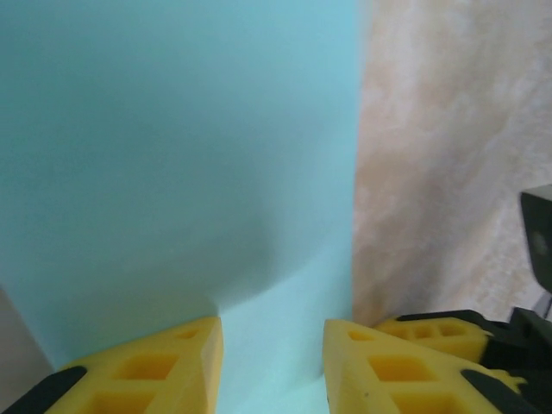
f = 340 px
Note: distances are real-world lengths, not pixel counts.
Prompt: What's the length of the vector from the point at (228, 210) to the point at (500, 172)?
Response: The vector from the point at (228, 210) to the point at (500, 172) has a length of 7.6 inches.

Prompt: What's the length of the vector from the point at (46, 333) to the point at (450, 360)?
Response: The vector from the point at (46, 333) to the point at (450, 360) has a length of 3.3 inches.

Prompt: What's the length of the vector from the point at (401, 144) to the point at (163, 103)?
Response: The vector from the point at (401, 144) to the point at (163, 103) has a length of 3.7 inches.

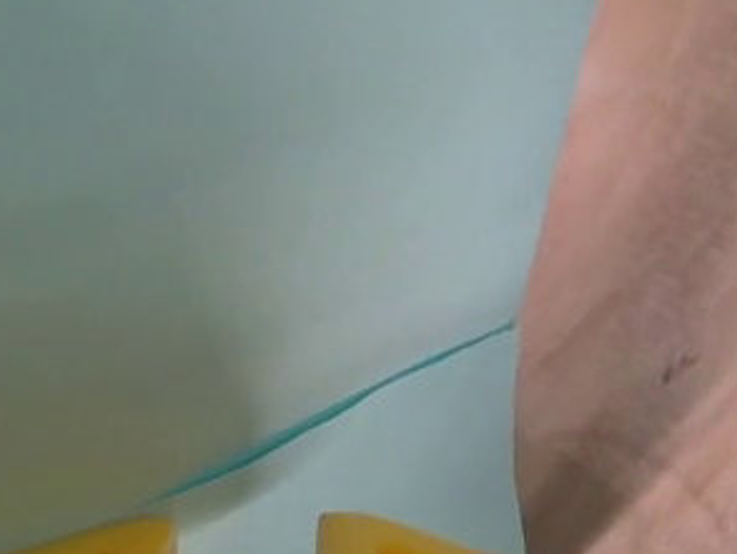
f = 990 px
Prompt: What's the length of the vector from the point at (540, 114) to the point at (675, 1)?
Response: The vector from the point at (540, 114) to the point at (675, 1) has a length of 1.1 inches.

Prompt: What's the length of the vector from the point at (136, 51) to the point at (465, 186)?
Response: The vector from the point at (136, 51) to the point at (465, 186) has a length of 1.9 inches.

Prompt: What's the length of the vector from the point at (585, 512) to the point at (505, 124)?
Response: The vector from the point at (585, 512) to the point at (505, 124) has a length of 4.0 inches.

